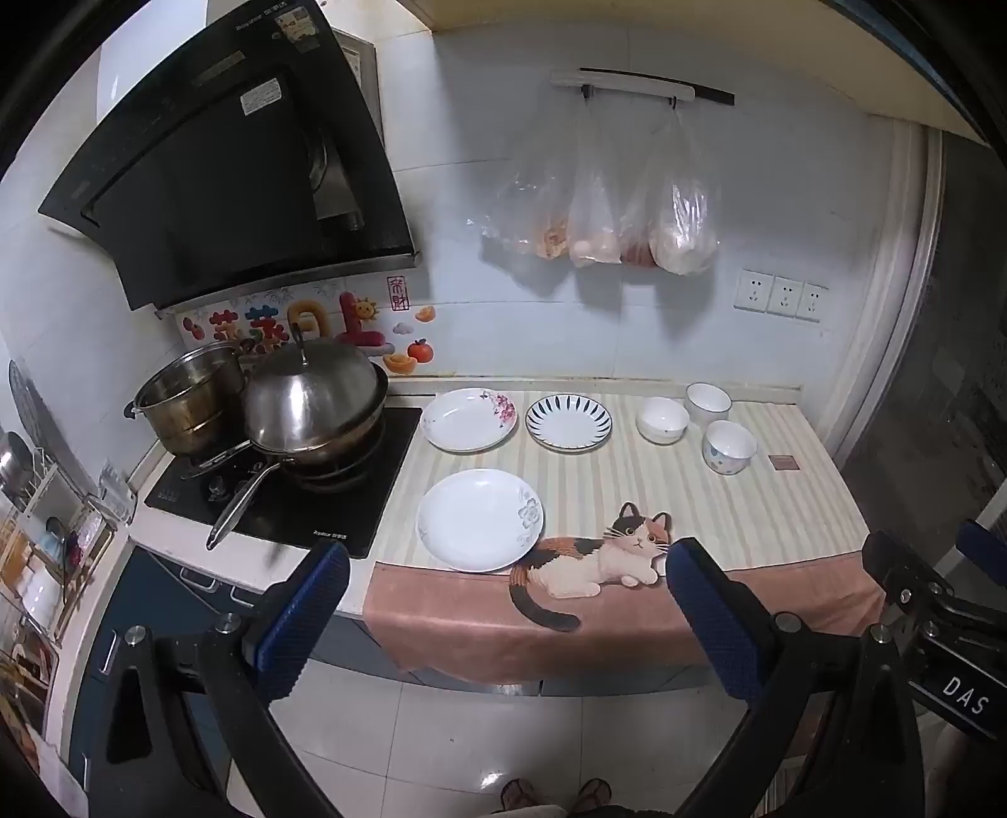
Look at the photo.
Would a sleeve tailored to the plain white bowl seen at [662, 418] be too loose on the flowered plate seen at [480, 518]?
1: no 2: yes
1
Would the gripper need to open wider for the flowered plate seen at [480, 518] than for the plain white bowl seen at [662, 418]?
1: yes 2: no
1
